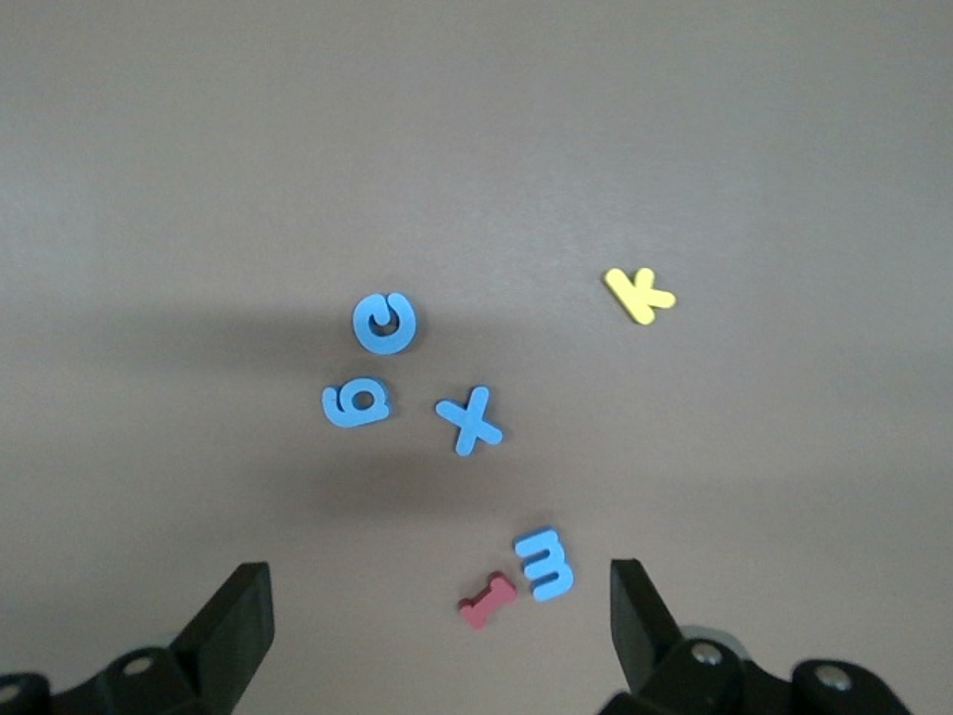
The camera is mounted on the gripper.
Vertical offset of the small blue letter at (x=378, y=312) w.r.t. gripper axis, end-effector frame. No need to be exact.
You need 69 mm up.
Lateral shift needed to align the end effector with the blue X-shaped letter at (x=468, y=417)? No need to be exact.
Approximately 6 mm to the right.
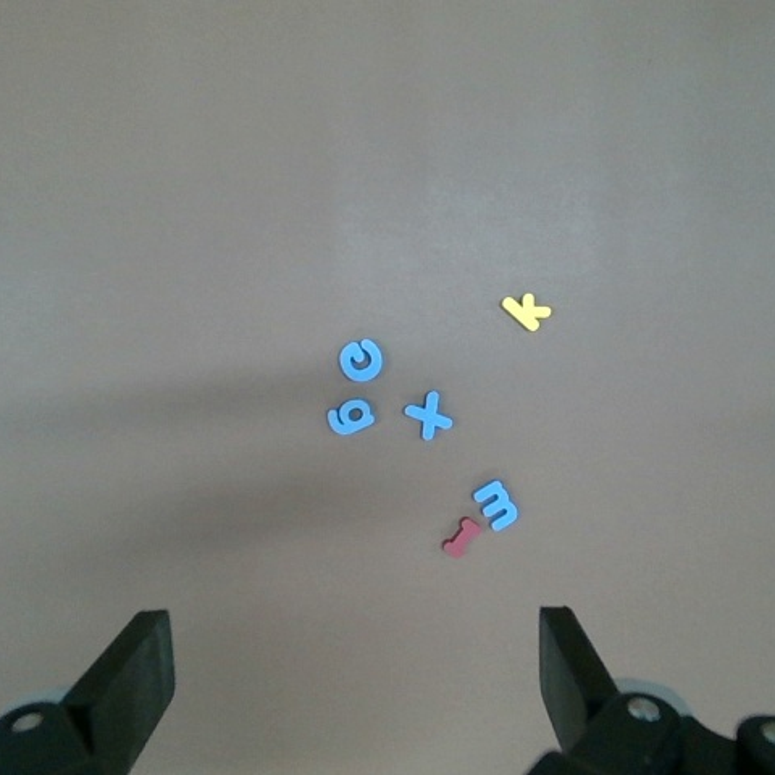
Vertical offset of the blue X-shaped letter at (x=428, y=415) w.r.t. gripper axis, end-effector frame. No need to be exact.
You need 3 mm up.
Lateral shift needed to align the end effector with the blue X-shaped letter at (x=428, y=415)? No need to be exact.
Approximately 38 mm to the right.
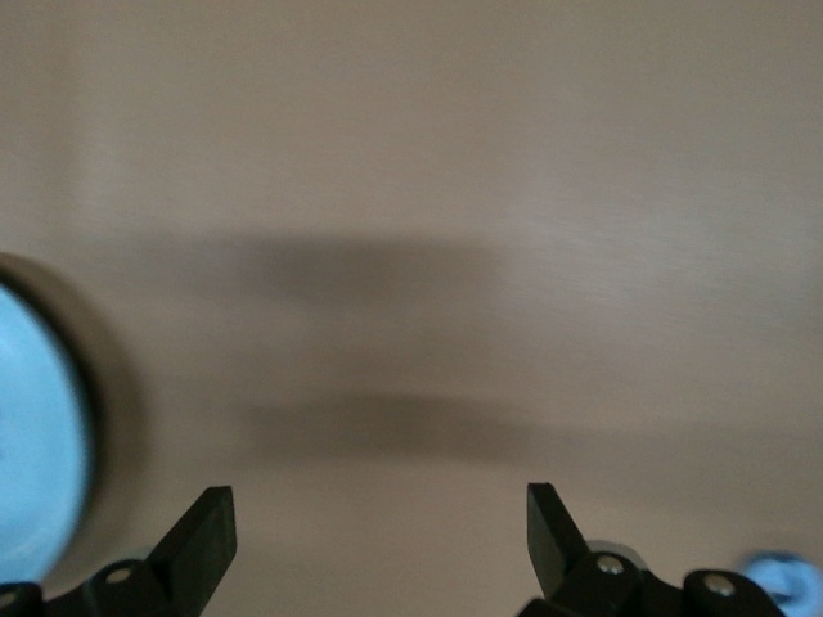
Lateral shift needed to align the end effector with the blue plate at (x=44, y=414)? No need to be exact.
Approximately 186 mm to the left.
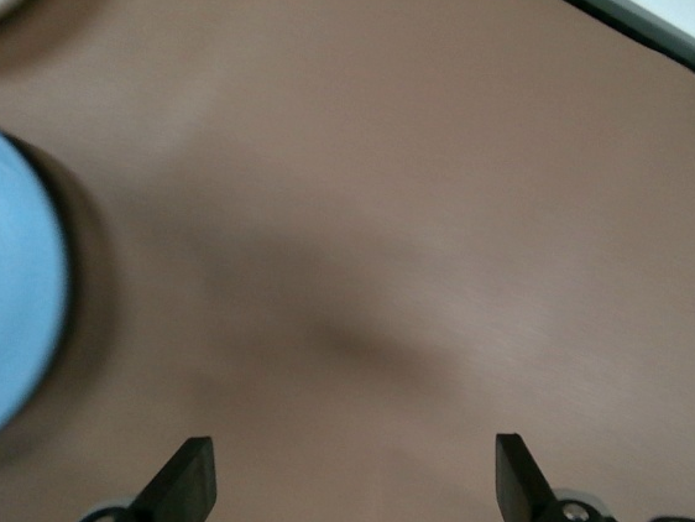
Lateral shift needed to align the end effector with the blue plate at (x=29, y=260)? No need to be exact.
Approximately 183 mm to the left.
